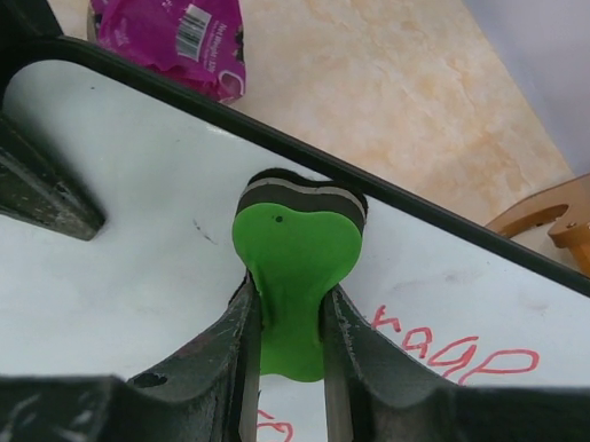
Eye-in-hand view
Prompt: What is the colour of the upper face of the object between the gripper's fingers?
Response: Green

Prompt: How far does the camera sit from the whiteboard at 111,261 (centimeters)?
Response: 15.7

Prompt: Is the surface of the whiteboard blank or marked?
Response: Marked with handwritten lines

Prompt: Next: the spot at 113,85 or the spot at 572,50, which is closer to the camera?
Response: spot at 113,85

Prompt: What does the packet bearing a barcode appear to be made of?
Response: Flexible plastic film

